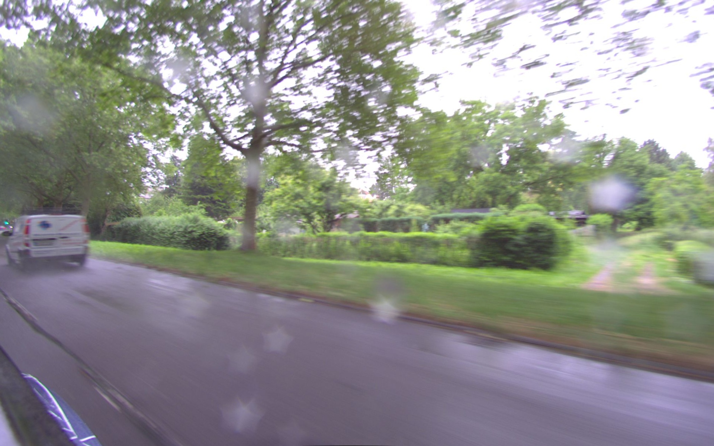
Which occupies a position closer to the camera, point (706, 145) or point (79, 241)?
point (79, 241)

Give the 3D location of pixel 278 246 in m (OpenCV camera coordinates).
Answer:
(-5.38, 1.77, 27.45)

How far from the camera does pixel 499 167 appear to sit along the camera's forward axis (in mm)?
40533

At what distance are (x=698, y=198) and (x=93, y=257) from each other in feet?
126

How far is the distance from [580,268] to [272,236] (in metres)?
20.4

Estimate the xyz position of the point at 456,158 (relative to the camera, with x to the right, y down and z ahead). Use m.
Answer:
(12.24, -7.11, 43.08)

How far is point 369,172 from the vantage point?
772 inches

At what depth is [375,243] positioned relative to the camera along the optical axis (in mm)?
24094

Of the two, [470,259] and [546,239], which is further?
[470,259]

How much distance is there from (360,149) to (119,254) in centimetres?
1133

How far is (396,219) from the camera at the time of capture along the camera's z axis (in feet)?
103

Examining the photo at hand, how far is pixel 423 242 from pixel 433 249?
973 mm

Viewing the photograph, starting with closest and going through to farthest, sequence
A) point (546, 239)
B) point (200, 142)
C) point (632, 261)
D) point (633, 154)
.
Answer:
point (546, 239), point (632, 261), point (200, 142), point (633, 154)

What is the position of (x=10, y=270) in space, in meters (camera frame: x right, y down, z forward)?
(-11.26, 1.57, 12.28)

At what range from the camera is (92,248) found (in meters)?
12.1

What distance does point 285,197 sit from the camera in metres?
27.7

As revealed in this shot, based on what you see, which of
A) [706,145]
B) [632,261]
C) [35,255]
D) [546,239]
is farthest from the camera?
[706,145]

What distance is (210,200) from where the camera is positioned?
64.6 metres

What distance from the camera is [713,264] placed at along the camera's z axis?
40.6 ft

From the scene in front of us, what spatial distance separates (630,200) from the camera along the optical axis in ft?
133

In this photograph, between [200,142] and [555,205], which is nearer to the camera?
[200,142]

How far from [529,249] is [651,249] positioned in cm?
1080

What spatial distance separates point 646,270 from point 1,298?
74.4ft
